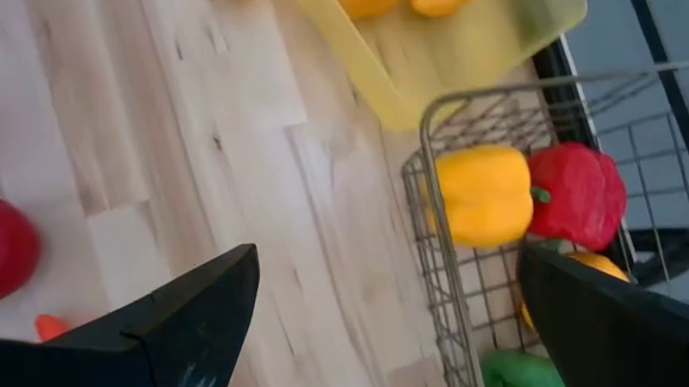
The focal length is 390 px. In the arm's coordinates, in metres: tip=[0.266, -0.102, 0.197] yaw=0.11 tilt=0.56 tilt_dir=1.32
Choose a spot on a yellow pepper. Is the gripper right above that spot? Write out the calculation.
Yellow pepper: at (484, 176)
Spot straight below the gripper: (312, 260)
Error right in the picture ≈ 0.109 m
Error up in the picture ≈ 0.057 m
Picture right, in the arm's axes = (cos(yaw), sin(yaw)) = (cos(0.11), sin(0.11)) = (0.994, 0.110)
Picture up, in the arm's axes = (-sin(yaw), cos(yaw)) = (-0.110, 0.994)
Move = error right × picture right + error up × picture up = 0.109 × (0.994, 0.110) + 0.057 × (-0.110, 0.994) = (0.102, 0.069) m
Target = tip + move = (0.266, -0.102) + (0.102, 0.069) = (0.368, -0.033) m
Length of the move = √(0.102² + 0.069²) = 0.123 m
Lined up (within 0.02 m)? 0.123 ≥ 0.02, so no
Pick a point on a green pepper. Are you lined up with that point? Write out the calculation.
Green pepper: at (521, 376)
Spot straight below the gripper: (312, 260)
Error right in the picture ≈ 0.144 m
Error up in the picture ≈ -0.081 m
Picture right, in the arm's axes = (cos(yaw), sin(yaw)) = (cos(0.11), sin(0.11)) = (0.994, 0.110)
Picture up, in the arm's axes = (-sin(yaw), cos(yaw)) = (-0.110, 0.994)
Move = error right × picture right + error up × picture up = 0.144 × (0.994, 0.110) + (-0.081) × (-0.110, 0.994) = (0.152, -0.065) m
Target = tip + move = (0.266, -0.102) + (0.152, -0.065) = (0.418, -0.167) m
Length of the move = √(0.152² + (-0.065)²) = 0.165 m
Lined up (within 0.02 m)? 0.165 ≥ 0.02, so no
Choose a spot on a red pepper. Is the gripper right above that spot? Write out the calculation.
Red pepper: at (579, 217)
Spot straight below the gripper: (312, 260)
Error right in the picture ≈ 0.189 m
Error up in the picture ≈ 0.031 m
Picture right, in the arm's axes = (cos(yaw), sin(yaw)) = (cos(0.11), sin(0.11)) = (0.994, 0.110)
Picture up, in the arm's axes = (-sin(yaw), cos(yaw)) = (-0.110, 0.994)
Move = error right × picture right + error up × picture up = 0.189 × (0.994, 0.110) + 0.031 × (-0.110, 0.994) = (0.184, 0.052) m
Target = tip + move = (0.266, -0.102) + (0.184, 0.052) = (0.450, -0.050) m
Length of the move = √(0.184² + 0.052²) = 0.191 m
Lined up (within 0.02 m)? 0.191 ≥ 0.02, so no
